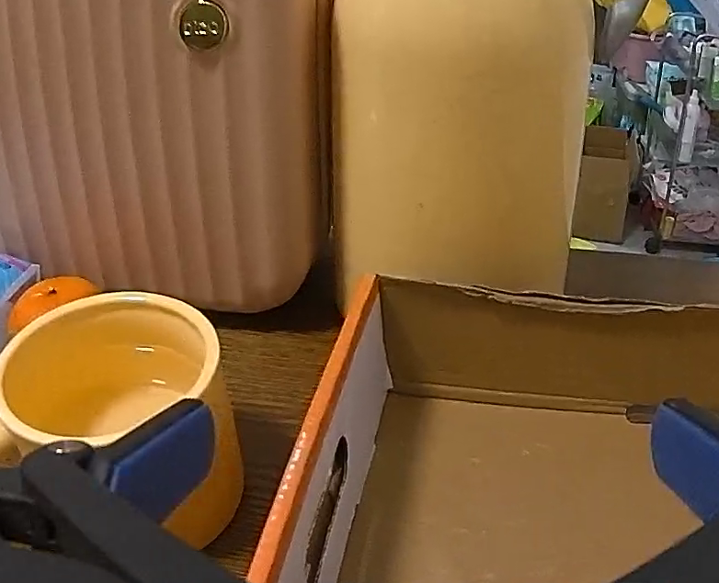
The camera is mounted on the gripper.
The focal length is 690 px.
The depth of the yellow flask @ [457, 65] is 30.0cm.
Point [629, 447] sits 31.1cm from the camera.
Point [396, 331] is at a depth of 33.1cm.
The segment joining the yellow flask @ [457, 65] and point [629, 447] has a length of 20.1cm.
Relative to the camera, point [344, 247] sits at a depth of 38.0cm.
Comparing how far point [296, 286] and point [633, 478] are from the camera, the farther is point [296, 286].
